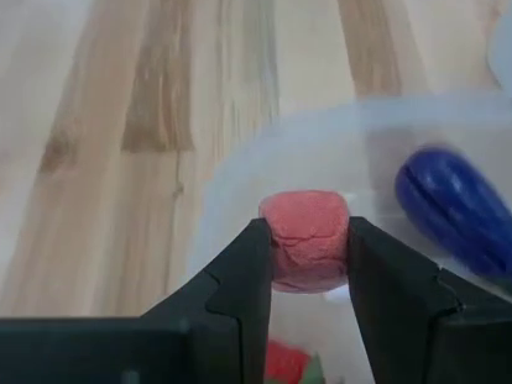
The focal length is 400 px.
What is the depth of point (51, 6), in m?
0.29
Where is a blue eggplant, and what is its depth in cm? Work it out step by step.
Position in the image: (459, 212)
Edge pixels: (451, 253), (503, 201)
Size in pixels = √((503 − 451)² + (253 − 201)²) = 74 px
True size ≈ 2.8 cm
Depth = focal length × true size / size in pixels = 400 × 2.8 / 74 = 15.1 cm
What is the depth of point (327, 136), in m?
0.22
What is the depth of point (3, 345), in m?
0.04
